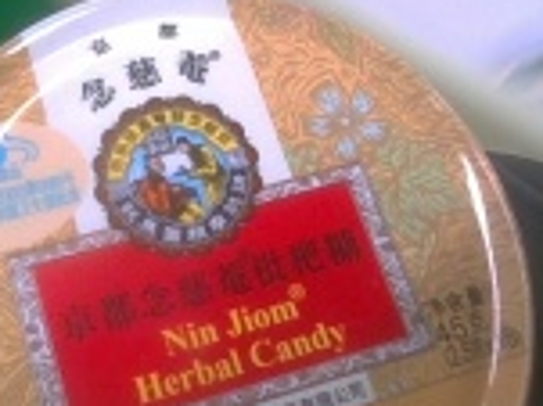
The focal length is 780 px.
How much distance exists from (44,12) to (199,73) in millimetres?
64

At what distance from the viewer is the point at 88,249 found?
67 millimetres

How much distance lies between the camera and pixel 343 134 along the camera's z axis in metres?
0.075

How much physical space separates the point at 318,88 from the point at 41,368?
3.6cm

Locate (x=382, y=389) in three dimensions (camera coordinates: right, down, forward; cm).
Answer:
(0.9, 1.6, 7.2)

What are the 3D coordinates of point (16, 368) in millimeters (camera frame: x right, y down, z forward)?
(-22, 14, 65)

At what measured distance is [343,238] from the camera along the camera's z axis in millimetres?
73

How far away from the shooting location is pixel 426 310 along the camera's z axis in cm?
7.3

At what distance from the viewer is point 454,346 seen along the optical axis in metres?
0.074

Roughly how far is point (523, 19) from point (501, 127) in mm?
143

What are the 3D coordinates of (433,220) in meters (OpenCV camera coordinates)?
(0.014, 0.001, 0.075)

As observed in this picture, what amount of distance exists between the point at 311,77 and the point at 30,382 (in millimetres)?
38

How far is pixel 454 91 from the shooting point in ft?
0.439

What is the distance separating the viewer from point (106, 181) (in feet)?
0.225

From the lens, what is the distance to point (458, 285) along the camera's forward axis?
74 millimetres

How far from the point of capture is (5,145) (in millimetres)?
67

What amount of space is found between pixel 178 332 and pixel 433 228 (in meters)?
0.025
